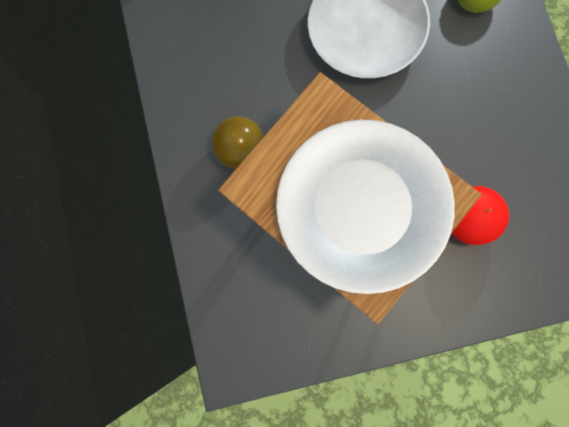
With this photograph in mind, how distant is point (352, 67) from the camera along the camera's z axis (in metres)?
0.62

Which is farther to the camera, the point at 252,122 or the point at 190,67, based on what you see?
the point at 190,67

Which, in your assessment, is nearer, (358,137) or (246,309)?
(358,137)

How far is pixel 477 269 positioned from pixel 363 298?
23.3cm

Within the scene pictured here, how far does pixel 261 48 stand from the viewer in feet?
2.10

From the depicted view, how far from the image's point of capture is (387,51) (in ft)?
2.05

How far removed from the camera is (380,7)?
63.5cm

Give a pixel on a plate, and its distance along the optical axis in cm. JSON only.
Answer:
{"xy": [365, 206], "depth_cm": 42.7}

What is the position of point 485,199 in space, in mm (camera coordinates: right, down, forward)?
(231, -16, 526)

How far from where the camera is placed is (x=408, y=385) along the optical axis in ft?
4.03

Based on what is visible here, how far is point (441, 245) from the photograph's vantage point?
15.97 inches

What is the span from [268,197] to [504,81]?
390 millimetres

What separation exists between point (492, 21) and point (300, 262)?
1.517 feet

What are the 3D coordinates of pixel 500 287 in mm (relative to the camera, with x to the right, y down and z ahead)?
(270, 93, 571)

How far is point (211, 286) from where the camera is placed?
0.59 m

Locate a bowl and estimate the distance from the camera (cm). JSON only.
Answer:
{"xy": [369, 34], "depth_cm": 63.0}

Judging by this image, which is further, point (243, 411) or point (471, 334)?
point (243, 411)

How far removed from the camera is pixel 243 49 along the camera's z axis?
64.1 cm

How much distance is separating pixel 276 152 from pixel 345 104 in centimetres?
8.2

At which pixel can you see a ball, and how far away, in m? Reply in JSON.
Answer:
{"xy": [235, 140], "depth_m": 0.552}
